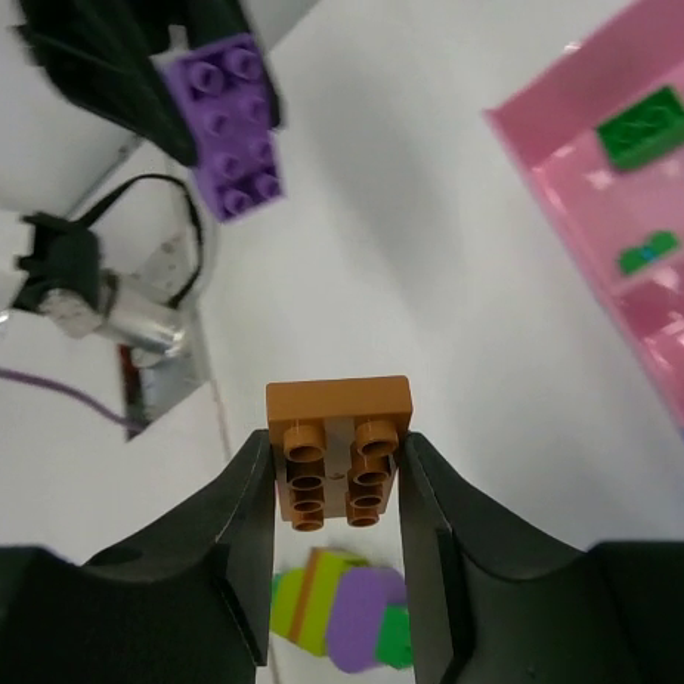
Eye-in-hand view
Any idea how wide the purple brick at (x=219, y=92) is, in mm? The purple brick at (x=219, y=92): about 29 mm.
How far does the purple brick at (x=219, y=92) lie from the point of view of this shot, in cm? Approximately 20.5 cm.
